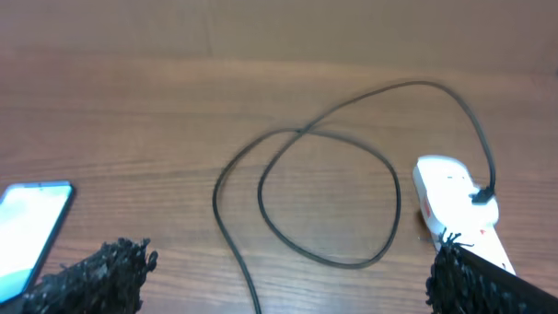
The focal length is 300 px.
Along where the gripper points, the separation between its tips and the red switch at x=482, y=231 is 183 millimetres.
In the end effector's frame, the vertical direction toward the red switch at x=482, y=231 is down.
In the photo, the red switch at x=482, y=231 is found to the right of the gripper.
